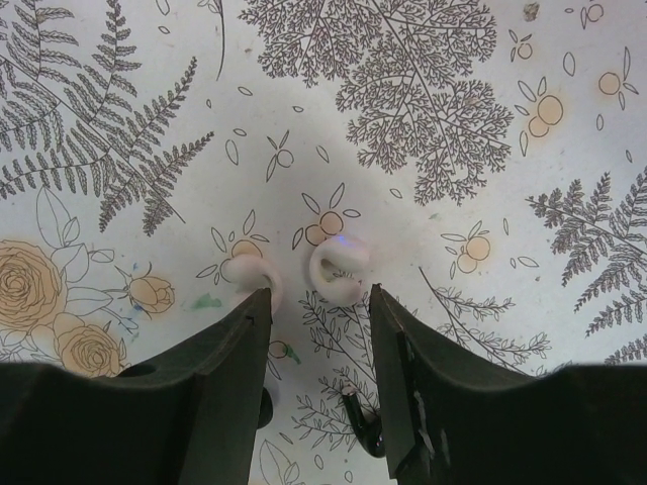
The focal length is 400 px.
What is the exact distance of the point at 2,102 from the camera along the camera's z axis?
15.3cm

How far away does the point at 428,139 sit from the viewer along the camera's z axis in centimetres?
15.5

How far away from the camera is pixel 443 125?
0.154 meters

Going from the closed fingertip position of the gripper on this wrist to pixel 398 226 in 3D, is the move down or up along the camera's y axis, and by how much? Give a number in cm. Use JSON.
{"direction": "up", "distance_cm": 2.7}

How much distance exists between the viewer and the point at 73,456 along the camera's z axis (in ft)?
0.128

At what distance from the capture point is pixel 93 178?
0.517 feet

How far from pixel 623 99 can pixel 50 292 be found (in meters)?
0.244

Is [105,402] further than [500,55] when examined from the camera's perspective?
No

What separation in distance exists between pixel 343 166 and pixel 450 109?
4.7cm

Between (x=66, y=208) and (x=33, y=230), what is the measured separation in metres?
0.017

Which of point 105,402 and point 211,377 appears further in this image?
point 211,377

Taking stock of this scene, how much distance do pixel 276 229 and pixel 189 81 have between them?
0.066 metres

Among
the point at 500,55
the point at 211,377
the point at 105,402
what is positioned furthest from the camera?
the point at 500,55

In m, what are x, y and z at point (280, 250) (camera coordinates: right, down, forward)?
(-0.018, 0.001, 0.162)

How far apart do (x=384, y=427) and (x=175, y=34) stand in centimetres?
15.6

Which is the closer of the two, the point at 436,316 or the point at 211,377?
the point at 211,377

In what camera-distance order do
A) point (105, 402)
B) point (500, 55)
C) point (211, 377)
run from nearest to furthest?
1. point (105, 402)
2. point (211, 377)
3. point (500, 55)

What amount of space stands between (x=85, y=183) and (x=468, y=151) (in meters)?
0.153

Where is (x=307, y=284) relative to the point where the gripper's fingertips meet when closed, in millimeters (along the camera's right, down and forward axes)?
(-5, -4, 15)

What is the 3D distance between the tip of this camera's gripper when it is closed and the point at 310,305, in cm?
1.8

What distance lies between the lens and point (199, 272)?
16.4 centimetres

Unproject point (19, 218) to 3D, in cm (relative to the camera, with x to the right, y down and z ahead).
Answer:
(-12.4, -1.2, 16.0)

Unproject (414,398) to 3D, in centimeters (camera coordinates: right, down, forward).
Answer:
(1.8, 3.0, 7.7)

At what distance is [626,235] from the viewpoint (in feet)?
0.529

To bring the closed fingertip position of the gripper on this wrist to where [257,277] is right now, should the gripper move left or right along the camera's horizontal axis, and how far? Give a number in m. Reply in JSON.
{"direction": "left", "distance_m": 0.026}

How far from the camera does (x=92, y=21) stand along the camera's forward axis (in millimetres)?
148

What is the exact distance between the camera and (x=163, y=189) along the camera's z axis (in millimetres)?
158
